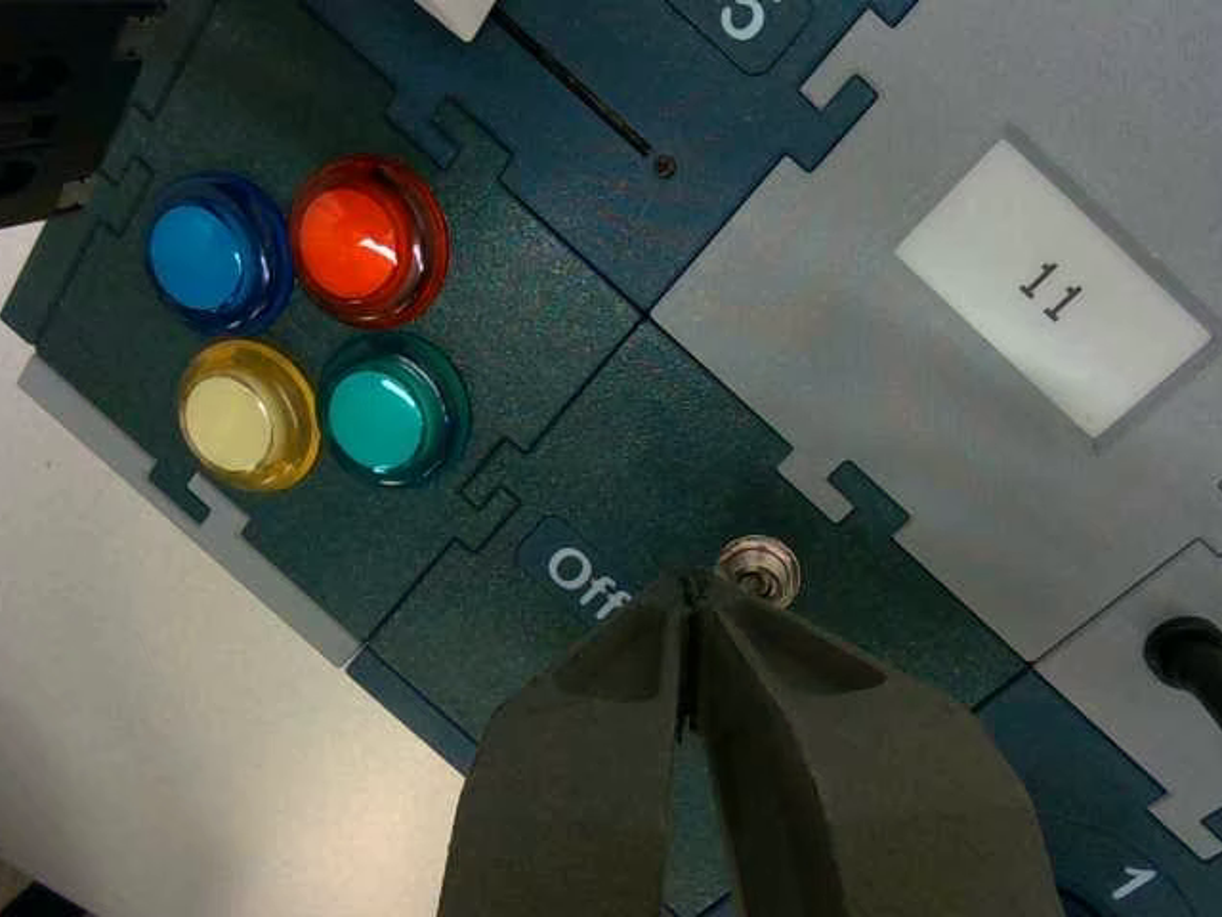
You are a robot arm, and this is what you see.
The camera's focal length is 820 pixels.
<question>From end to end, how long is the white label at column 1005, row 249?</question>
<answer>It measures roughly 4.7cm.</answer>
<question>What's the camera's distance to the white label at column 1005, row 249?</question>
<answer>It's about 13.4cm away.</answer>
